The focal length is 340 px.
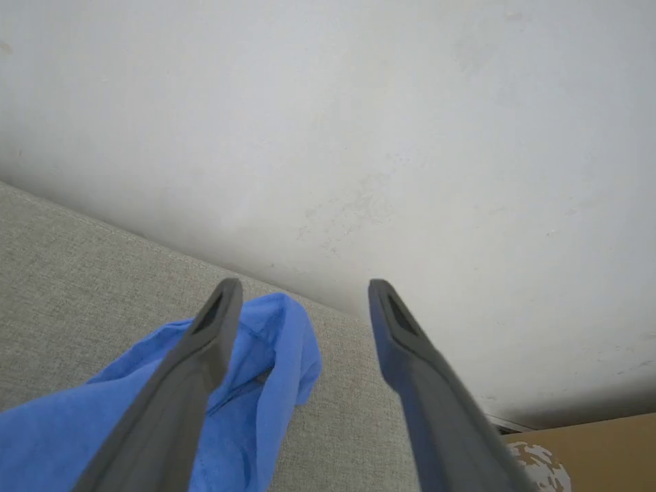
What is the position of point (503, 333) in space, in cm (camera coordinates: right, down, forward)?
(22.1, 11.1, 44.3)

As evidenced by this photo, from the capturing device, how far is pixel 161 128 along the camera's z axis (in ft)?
0.84

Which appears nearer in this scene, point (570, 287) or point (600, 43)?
point (600, 43)

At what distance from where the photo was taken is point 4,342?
17.6cm

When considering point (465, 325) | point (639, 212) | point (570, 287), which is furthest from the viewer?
point (465, 325)

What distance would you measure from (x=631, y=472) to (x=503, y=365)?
22.9 centimetres

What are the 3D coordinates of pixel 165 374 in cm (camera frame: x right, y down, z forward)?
(-3.5, 2.8, 7.0)

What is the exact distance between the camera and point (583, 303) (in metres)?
0.38

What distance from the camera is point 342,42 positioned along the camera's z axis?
0.20 metres

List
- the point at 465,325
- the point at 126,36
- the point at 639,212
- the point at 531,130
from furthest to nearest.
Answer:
the point at 465,325 → the point at 639,212 → the point at 531,130 → the point at 126,36

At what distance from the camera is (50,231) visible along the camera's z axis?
24.3 cm

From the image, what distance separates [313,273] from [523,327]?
269mm

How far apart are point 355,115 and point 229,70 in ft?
0.30

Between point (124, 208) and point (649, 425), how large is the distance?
2.440 feet

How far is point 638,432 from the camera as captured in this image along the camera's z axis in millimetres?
495

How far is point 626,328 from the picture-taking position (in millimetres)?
412

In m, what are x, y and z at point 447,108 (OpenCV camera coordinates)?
(0.080, -0.093, 0.232)

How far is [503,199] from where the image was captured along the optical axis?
286mm

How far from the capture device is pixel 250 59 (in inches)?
8.43

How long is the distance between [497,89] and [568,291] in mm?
255

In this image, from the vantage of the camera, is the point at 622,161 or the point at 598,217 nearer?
the point at 622,161

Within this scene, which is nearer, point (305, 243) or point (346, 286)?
point (305, 243)

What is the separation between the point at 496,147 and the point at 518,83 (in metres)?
0.05
